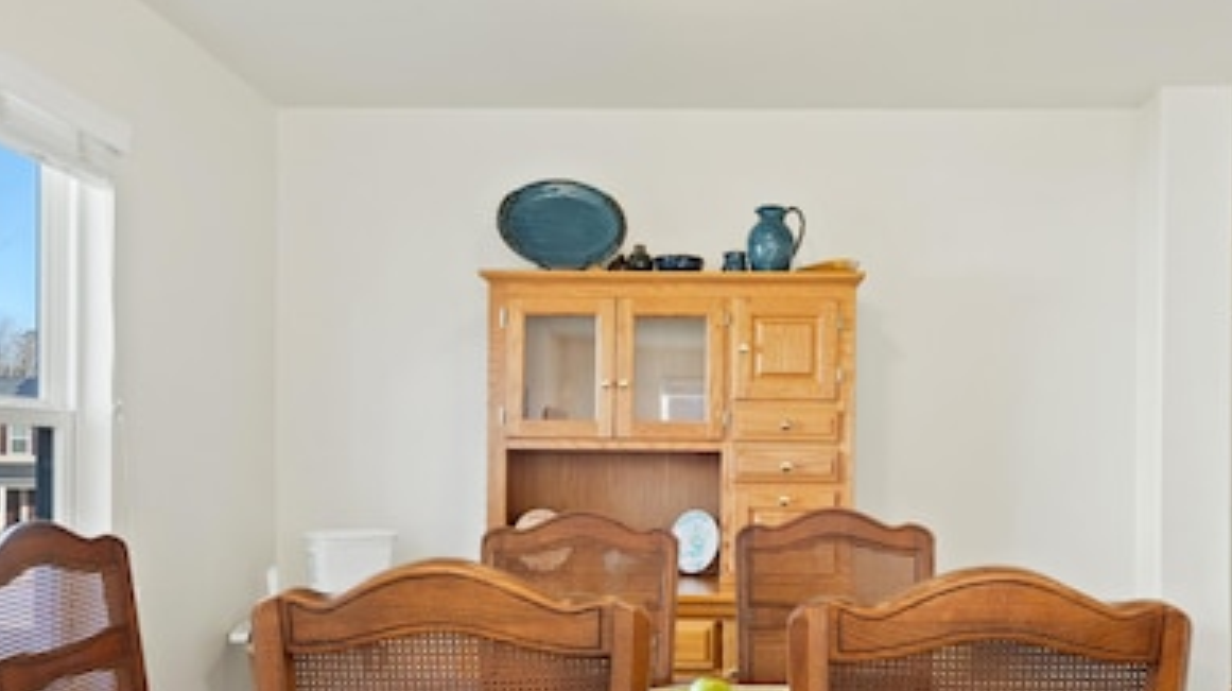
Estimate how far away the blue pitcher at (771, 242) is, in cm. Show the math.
Endpoints: (774, 203), (774, 272)
Real span ≈ 22.9 cm
Span in pixels = 272 − 203 = 69 px
Focal length ≈ 1030 px
Depth = focal length × real span ÷ span in pixels = 1030 × 22.9 ÷ 69 = 341.8 cm
